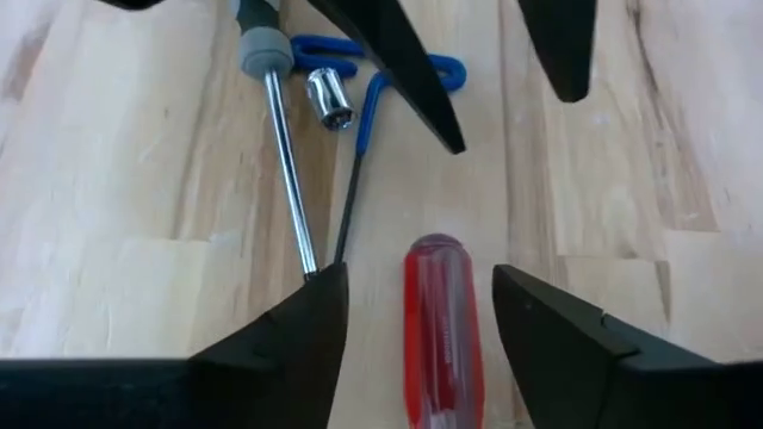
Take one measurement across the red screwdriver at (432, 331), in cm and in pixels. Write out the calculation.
True span: about 2.3 cm
Opposite edges: (405, 331), (478, 331)
Span in pixels = 478 - 405 = 73 px
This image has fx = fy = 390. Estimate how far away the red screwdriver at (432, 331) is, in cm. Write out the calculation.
Depth = focal length * true span / span in pixels = 390 * 2.3 / 73 = 12.3 cm
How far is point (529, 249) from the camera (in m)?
0.149
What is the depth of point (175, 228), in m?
0.148
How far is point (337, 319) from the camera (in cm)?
8.9
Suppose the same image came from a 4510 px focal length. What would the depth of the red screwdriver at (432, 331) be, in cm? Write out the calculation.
Depth = focal length * true span / span in pixels = 4510 * 2.3 / 73 = 142.1 cm
